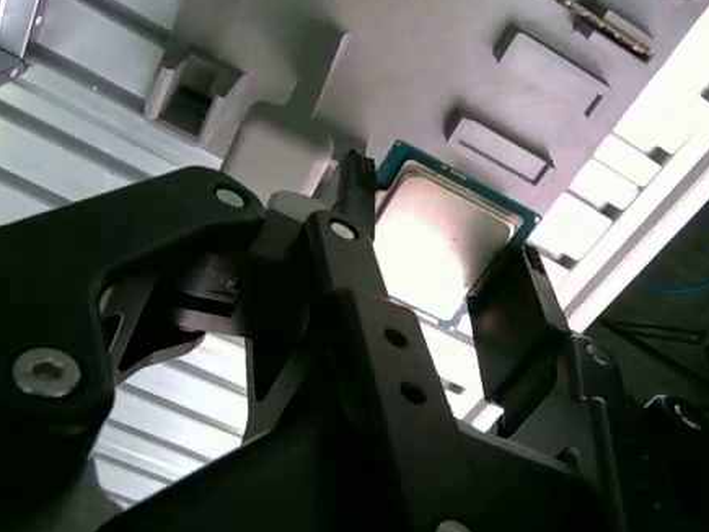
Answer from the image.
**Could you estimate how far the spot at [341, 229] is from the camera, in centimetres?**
11.5 centimetres

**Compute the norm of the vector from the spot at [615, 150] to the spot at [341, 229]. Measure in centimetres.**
27.4 centimetres

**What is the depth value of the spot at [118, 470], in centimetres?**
50.7 centimetres

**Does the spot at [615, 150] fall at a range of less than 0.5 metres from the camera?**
yes

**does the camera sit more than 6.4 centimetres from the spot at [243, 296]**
yes

